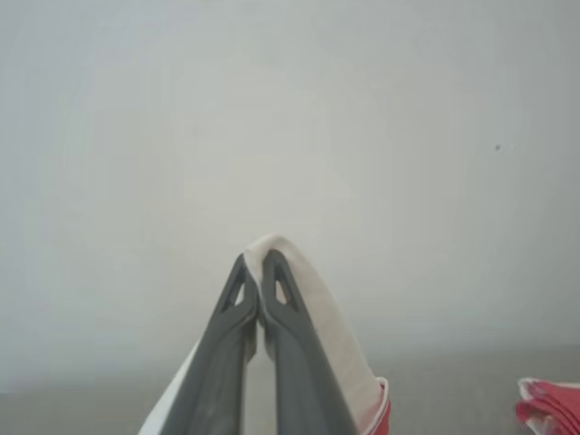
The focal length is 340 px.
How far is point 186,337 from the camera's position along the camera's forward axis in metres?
0.540

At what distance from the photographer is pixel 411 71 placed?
436 mm

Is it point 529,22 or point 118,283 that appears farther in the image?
point 118,283

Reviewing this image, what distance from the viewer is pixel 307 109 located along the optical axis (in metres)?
0.457

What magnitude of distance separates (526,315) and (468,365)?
10.7 cm

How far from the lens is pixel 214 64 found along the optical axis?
1.484 feet

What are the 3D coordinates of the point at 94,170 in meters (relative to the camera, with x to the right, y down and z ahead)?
(-0.295, -0.072, 0.500)

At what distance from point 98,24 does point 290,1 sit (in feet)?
0.824

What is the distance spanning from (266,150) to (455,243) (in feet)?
0.941

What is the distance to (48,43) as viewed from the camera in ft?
1.506

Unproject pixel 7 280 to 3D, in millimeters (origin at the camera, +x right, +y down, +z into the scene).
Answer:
(-512, 111, 566)

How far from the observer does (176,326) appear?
53.9 cm

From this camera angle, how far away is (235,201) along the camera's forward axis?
19.31 inches

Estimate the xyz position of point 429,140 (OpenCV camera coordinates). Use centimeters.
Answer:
(17.7, -9.7, 45.1)

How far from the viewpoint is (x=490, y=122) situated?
440 mm

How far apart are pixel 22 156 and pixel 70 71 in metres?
0.159

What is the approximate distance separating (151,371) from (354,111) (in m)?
0.534

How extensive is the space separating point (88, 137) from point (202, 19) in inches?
9.14

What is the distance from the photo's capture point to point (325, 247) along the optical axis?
490 millimetres
